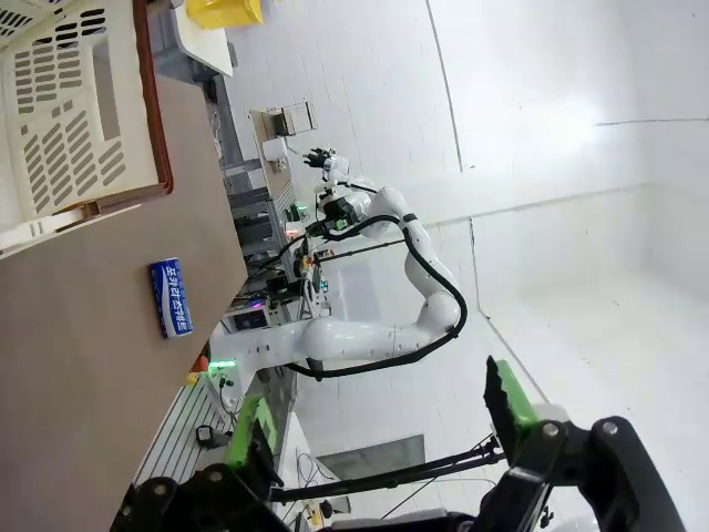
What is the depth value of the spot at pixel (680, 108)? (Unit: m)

Somewhere near 2.945 meters.

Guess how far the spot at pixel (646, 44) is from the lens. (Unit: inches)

119.8 inches from the camera.

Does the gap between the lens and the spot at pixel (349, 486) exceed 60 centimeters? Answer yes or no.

yes

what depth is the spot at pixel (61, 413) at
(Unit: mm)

About 347 millimeters from the camera.

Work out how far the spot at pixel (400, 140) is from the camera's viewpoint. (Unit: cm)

The spot at pixel (400, 140) sits about 385.4 centimeters away.

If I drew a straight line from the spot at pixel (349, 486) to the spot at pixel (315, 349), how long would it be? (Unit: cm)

Close to 36.1 centimeters.

